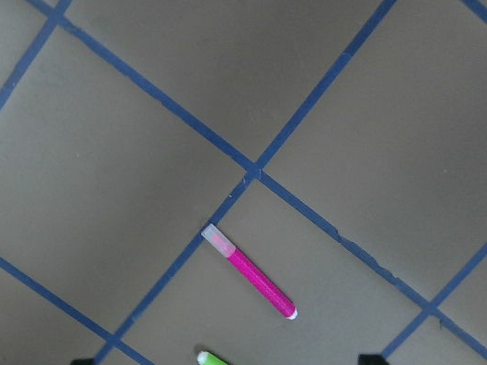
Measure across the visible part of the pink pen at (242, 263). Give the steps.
Physical size ≈ 13.5 cm
Edge pixels: (206, 228), (295, 316)
Size in the image = √((295 - 206)² + (316 - 228)²) = 125 px
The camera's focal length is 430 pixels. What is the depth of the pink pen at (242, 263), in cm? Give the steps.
Distance = focal length · physical size / size in the image = 430 · 13.5 / 125 = 46.4 cm
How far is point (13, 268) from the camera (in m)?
0.459
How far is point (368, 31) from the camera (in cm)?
39.8
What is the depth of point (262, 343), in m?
0.471
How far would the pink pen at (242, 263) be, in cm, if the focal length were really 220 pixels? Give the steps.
Distance = focal length · physical size / size in the image = 220 · 13.5 / 125 = 23.8 cm
